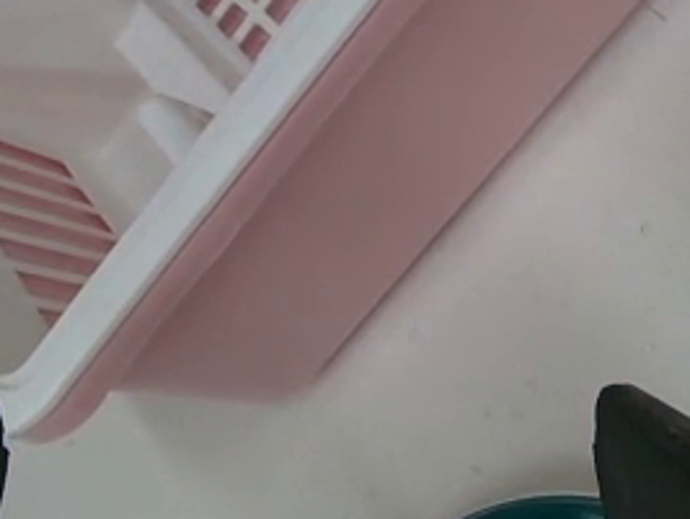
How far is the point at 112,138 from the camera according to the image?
0.47m

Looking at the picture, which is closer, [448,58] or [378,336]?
[448,58]

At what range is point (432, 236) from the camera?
14.91 inches

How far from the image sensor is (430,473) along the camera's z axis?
37.0 cm

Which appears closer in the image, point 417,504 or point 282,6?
point 417,504

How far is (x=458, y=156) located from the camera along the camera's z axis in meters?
0.35

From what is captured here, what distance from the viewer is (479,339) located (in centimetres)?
37.3

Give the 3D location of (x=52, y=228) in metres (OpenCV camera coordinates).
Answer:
(-0.116, -0.012, 0.405)

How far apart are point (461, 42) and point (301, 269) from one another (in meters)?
0.09

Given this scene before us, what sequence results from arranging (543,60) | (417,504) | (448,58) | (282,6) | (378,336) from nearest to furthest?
1. (448,58)
2. (543,60)
3. (417,504)
4. (378,336)
5. (282,6)

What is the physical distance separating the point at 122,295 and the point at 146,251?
0.52 inches

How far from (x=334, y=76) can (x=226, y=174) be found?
3.7 cm

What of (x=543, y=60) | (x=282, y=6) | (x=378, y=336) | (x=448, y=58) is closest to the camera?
(x=448, y=58)

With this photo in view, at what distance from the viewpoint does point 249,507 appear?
1.342 ft

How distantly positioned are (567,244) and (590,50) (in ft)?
0.22

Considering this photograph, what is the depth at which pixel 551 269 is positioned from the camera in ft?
1.20

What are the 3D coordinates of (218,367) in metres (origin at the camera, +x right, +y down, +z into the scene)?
(-0.042, 0.036, 0.337)

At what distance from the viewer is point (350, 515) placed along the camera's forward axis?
1.258 ft

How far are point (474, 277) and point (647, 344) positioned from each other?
0.07 metres

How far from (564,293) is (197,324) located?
0.435 ft

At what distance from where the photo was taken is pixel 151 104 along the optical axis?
468mm

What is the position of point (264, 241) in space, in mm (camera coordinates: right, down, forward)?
(-24, -5, 301)

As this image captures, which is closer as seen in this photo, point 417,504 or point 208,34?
point 417,504
